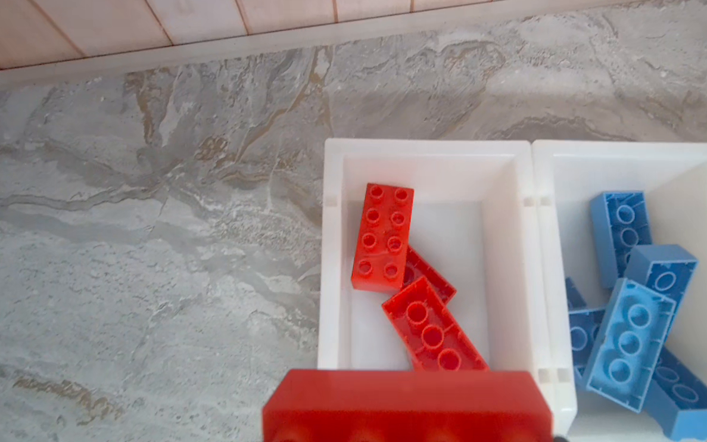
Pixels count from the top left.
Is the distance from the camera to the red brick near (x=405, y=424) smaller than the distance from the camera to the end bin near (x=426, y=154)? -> yes
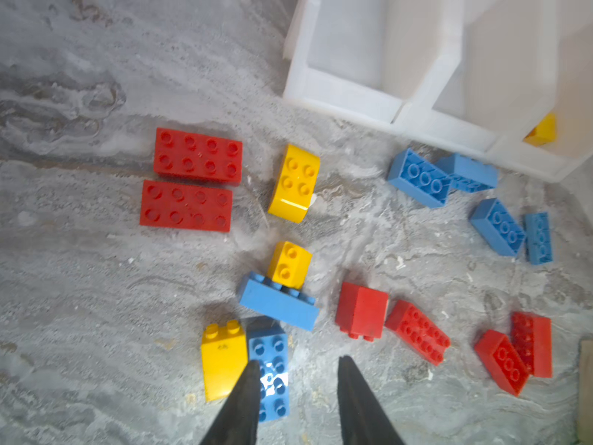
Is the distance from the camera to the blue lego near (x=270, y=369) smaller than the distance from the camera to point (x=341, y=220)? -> yes
